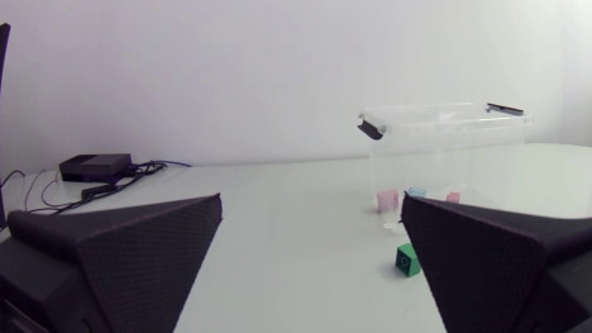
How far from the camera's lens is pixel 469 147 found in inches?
14.71

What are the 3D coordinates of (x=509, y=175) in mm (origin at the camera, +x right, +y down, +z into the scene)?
(363, 28, 395)

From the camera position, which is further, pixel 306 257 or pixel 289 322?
pixel 306 257

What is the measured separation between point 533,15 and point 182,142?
127.4 centimetres

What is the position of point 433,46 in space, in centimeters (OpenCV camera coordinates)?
(39.8, -34.0, 70.9)

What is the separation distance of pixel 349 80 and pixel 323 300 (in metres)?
0.596

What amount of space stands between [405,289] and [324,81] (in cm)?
58.2

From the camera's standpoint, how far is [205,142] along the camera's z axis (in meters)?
0.803

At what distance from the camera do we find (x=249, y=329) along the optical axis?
0.890ft

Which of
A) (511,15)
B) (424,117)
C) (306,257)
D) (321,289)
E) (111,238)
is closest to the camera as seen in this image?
(111,238)

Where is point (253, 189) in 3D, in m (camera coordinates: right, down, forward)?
(-0.096, 0.053, 0.649)

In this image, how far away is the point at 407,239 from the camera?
40.6cm

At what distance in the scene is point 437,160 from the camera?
0.384 meters

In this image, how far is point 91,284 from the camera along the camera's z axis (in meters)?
0.044

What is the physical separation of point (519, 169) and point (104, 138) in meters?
1.239

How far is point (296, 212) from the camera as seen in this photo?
0.534 metres

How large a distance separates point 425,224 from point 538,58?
1.104m

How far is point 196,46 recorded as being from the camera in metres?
0.709

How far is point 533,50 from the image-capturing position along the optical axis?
2.280ft

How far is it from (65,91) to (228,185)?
0.708 meters

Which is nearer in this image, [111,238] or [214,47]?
[111,238]

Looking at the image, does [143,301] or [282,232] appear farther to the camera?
[282,232]

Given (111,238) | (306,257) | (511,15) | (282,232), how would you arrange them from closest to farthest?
(111,238), (306,257), (282,232), (511,15)
